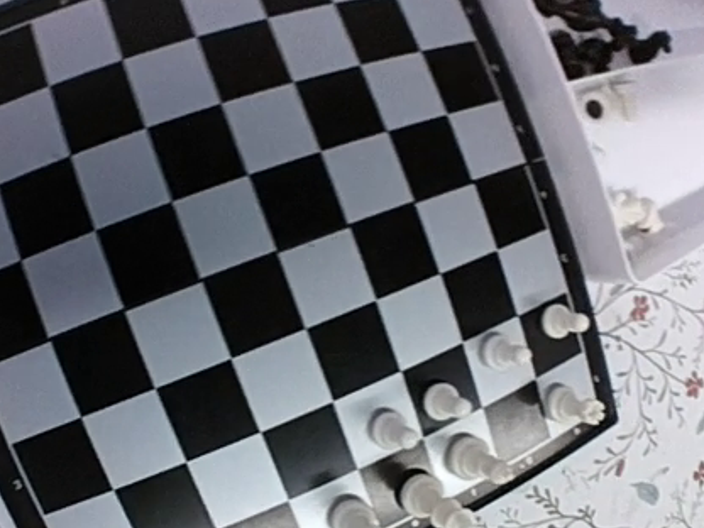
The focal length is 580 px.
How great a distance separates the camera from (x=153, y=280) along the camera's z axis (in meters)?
0.21

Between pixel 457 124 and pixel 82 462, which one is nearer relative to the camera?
pixel 82 462

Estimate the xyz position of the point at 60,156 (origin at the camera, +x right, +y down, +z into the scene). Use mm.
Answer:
(-111, -43, 200)

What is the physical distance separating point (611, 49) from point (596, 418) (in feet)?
0.67

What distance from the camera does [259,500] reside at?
0.704 feet

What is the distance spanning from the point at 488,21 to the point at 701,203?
18.5 cm

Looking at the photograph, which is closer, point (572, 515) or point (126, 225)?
point (126, 225)

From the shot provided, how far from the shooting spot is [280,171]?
0.23 m

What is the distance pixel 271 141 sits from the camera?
22.6cm

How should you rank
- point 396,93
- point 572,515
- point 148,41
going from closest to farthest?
point 148,41
point 396,93
point 572,515

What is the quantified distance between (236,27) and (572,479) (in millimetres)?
279

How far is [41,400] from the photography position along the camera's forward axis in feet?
0.63

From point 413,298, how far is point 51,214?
0.490 ft

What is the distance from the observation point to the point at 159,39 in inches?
8.44

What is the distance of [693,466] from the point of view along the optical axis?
31.7 centimetres

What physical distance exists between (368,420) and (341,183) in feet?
0.32

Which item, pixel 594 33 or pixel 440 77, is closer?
pixel 440 77

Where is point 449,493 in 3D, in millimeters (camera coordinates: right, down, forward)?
(45, 101, 241)

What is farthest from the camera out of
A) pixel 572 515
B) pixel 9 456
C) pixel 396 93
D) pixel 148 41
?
pixel 572 515

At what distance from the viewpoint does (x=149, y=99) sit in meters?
0.21

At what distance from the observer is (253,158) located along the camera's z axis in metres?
0.22

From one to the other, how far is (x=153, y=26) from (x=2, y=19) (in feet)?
0.21

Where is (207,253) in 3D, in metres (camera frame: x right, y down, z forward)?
(-0.055, -0.004, 0.215)
